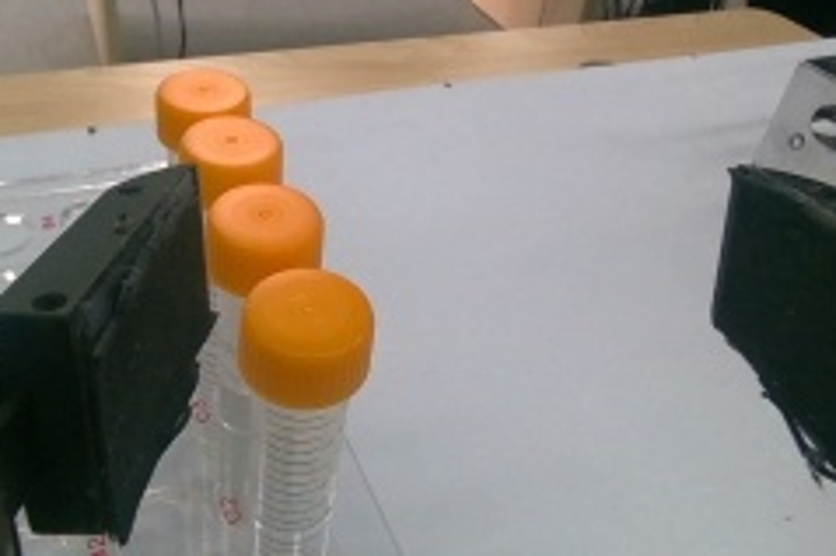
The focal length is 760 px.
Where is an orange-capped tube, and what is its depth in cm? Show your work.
Position in the image: (201, 92)
Edge pixels: (158, 122), (239, 79)
Size in the image = sqrt((239 - 158)^2 + (122 - 79)^2) = 92 px
Physical size ≈ 2.0 cm
Depth = focal length * physical size / size in the image = 760 * 2.0 / 92 = 16.5 cm
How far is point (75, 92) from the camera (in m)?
0.432
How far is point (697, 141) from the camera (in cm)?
43.3
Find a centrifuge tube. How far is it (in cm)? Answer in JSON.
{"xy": [309, 316], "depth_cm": 11.7}
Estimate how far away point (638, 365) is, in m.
0.285
